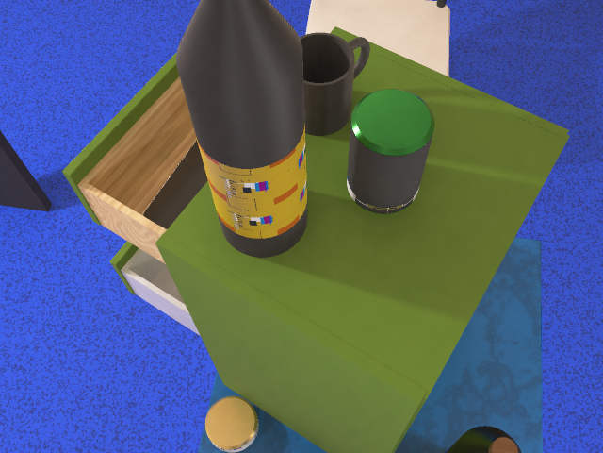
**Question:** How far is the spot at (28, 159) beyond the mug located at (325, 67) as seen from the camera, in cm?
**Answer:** Approx. 164.5 cm

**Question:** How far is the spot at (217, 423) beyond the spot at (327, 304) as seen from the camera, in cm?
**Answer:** Approx. 43.5 cm

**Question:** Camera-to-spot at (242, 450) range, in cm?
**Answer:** Approx. 105.2 cm

